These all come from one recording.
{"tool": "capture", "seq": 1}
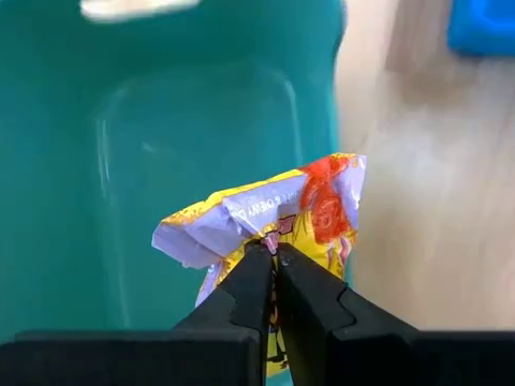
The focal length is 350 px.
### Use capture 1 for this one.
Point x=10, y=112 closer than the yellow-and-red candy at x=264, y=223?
No.

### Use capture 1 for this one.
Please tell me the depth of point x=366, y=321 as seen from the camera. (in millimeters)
61mm.

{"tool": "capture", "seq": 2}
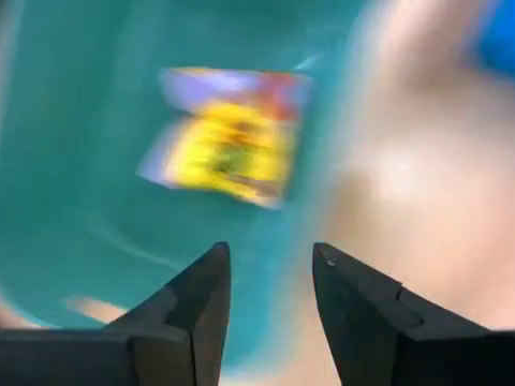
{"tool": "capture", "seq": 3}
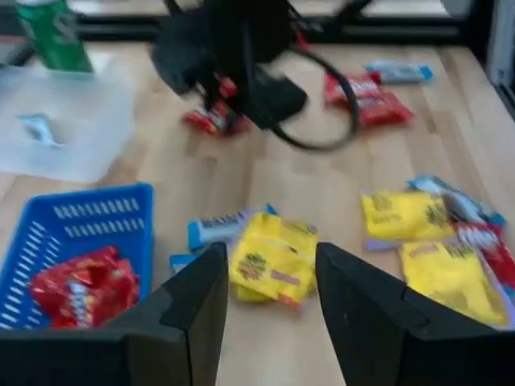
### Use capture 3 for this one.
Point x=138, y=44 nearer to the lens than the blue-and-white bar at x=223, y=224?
No.

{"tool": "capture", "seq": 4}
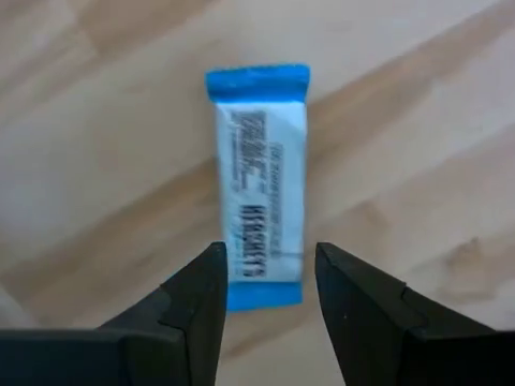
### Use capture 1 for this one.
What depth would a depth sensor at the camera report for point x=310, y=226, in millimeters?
108mm.

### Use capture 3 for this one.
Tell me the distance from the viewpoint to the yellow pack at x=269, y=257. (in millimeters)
290mm.

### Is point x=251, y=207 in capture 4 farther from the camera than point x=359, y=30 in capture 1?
No.

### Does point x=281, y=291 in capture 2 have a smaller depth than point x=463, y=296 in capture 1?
No.

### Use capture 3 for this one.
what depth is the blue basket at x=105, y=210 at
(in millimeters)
315mm.

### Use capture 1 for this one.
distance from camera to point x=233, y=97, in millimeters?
183mm.

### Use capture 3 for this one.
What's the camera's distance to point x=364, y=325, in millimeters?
74mm.

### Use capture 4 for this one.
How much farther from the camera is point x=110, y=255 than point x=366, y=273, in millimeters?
52mm.

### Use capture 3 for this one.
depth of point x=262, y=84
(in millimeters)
316mm.

